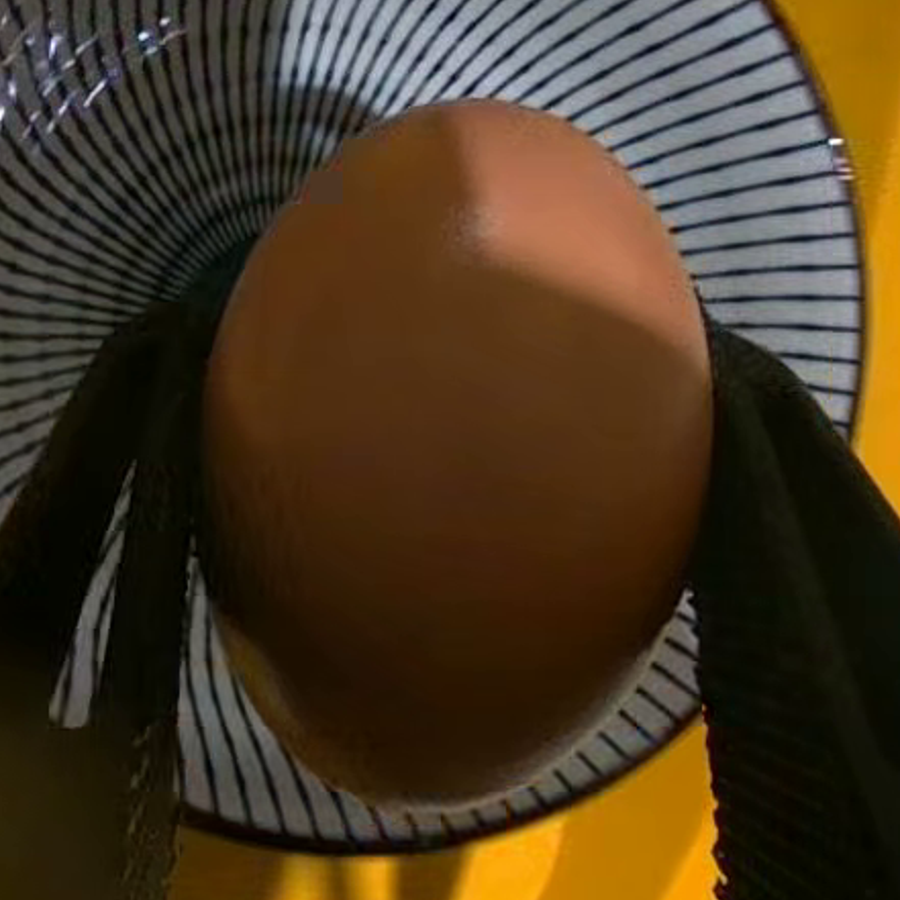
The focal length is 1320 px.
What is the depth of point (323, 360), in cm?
10.3
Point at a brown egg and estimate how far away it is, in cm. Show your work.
Position in the image: (460, 358)
Opposite edges: (205, 452), (709, 452)
Size in pixels = 709 - 205 = 504 px
Real size ≈ 4.2 cm
Depth = focal length * real size / size in pixels = 1320 * 4.2 / 504 = 11.0 cm
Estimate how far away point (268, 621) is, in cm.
11.0
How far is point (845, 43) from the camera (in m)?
0.210
